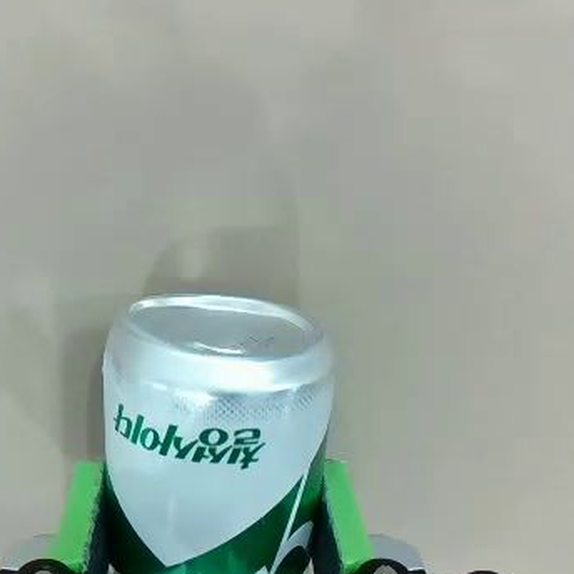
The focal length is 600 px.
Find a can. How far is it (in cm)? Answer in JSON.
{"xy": [217, 381], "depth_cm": 10.7}
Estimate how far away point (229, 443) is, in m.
0.110
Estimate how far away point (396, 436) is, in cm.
17.7
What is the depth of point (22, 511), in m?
0.170
